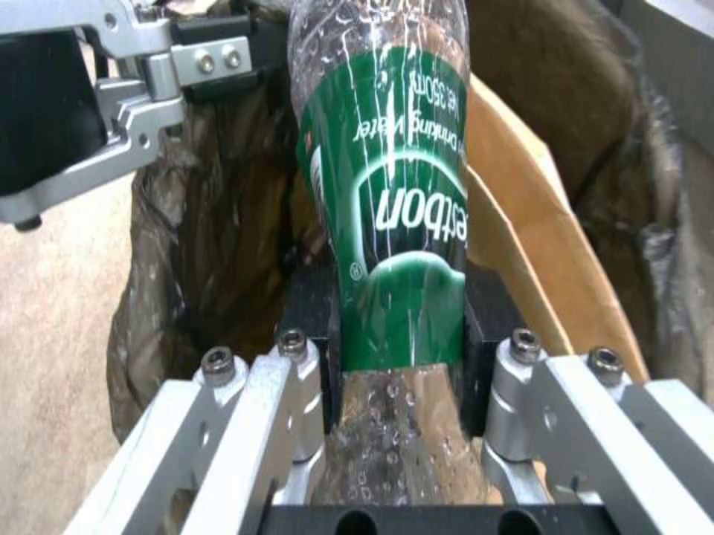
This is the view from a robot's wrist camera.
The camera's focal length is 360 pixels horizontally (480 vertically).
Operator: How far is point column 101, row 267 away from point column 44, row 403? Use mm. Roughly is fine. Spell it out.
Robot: two hundred fifty-eight millimetres
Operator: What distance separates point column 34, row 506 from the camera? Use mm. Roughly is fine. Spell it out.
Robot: six hundred seventy-six millimetres
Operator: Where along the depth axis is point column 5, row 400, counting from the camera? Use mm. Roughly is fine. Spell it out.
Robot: eight hundred twenty-one millimetres
